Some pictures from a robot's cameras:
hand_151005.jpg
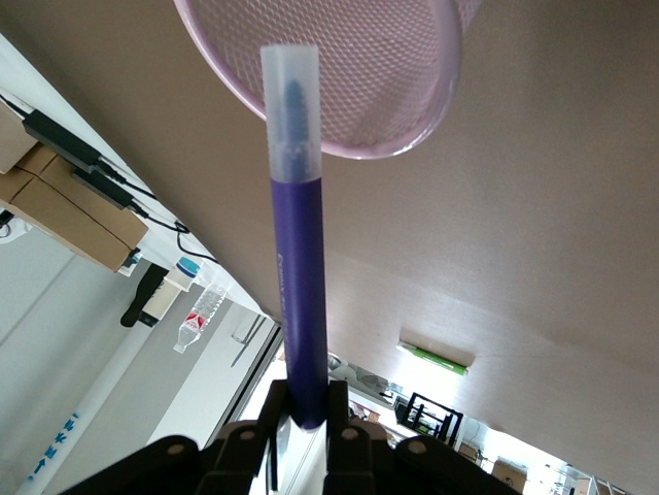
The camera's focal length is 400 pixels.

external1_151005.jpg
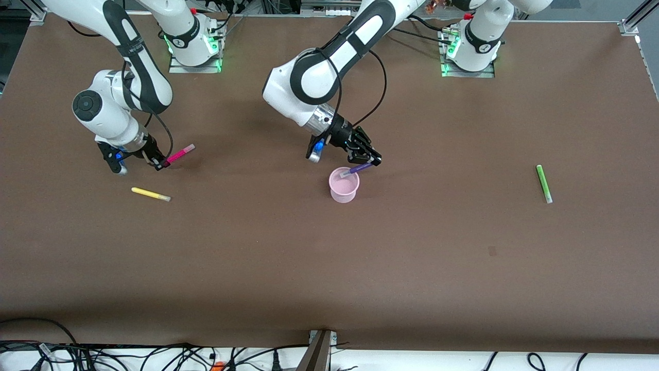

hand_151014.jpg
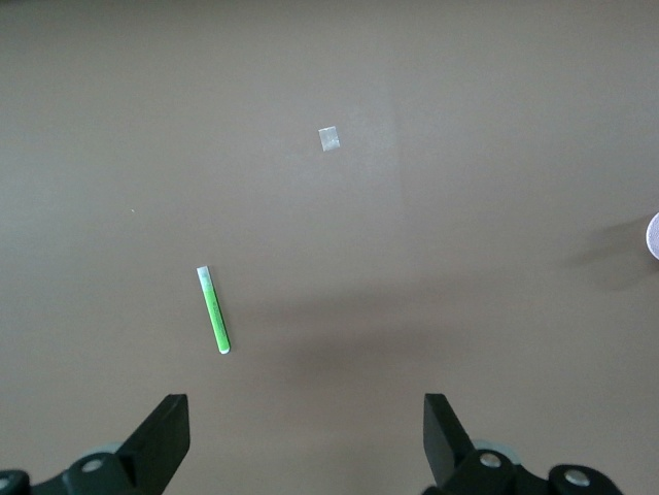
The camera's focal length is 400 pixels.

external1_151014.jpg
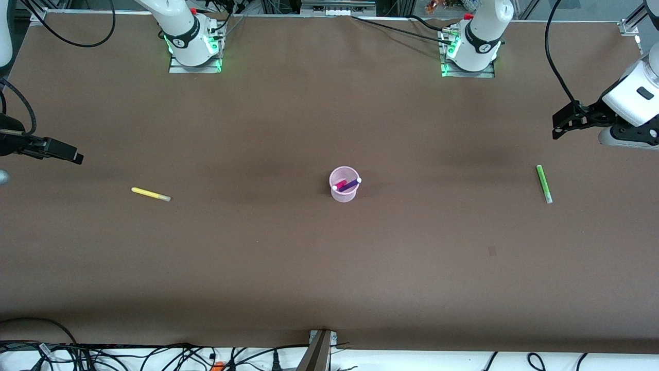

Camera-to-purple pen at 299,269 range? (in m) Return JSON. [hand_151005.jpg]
{"result_m": 0.128}
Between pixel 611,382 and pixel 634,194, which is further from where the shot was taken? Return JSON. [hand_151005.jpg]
{"result": "pixel 611,382"}
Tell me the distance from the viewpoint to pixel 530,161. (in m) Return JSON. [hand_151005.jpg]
{"result_m": 0.236}
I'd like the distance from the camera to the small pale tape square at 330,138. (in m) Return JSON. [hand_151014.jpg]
{"result_m": 0.554}
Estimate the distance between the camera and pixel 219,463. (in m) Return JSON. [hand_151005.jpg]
{"result_m": 0.103}
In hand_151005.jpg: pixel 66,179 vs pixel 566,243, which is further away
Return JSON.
{"result": "pixel 66,179"}
